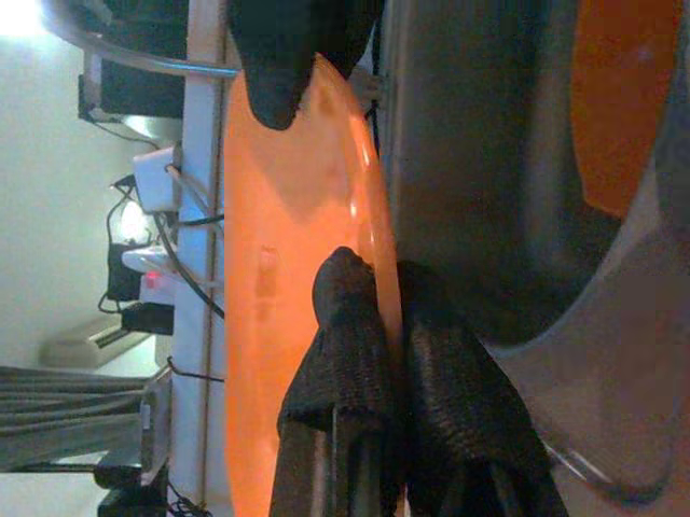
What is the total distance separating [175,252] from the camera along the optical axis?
1.647 feet

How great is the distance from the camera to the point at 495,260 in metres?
0.411

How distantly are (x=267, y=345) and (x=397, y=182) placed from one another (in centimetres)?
27.9

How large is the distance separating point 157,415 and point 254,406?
313 millimetres

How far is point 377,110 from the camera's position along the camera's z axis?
19.87 inches

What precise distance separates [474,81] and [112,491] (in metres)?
0.673

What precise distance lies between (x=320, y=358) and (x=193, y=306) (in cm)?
47.2

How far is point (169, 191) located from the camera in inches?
18.42

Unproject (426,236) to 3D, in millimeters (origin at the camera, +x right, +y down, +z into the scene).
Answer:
(80, -27, 436)

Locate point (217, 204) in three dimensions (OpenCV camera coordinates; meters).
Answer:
(-0.152, -0.069, 0.509)

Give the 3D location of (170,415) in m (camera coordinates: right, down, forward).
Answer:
(-0.207, 0.179, 0.510)

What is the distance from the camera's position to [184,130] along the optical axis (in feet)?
1.565

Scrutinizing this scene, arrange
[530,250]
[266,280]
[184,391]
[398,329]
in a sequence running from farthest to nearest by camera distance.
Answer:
[184,391] > [530,250] > [266,280] > [398,329]

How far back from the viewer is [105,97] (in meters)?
0.535

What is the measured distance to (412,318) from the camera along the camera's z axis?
73 millimetres

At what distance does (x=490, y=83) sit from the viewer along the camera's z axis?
17.66 inches

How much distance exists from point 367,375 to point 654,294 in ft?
0.288

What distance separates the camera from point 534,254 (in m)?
0.408

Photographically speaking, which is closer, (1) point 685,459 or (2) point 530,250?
(1) point 685,459

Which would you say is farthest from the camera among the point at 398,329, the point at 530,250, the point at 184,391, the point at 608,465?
the point at 184,391

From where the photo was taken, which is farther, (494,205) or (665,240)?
(494,205)

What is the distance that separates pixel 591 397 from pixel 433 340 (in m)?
0.089
